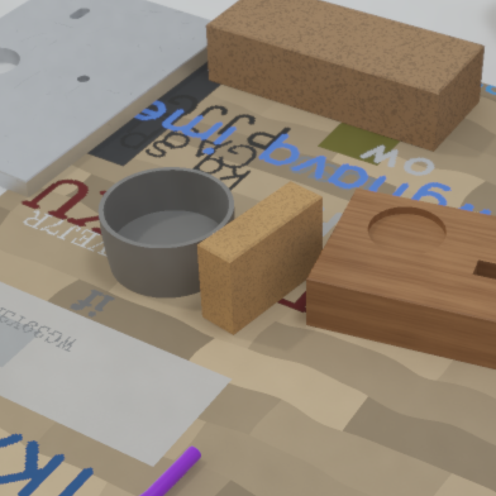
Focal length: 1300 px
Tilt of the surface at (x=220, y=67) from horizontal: 90°
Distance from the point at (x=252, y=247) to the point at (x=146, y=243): 6.4 centimetres
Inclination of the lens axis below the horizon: 38°
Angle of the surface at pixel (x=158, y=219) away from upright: 89°
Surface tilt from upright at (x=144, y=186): 1°
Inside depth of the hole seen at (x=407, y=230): 0.3 centimetres
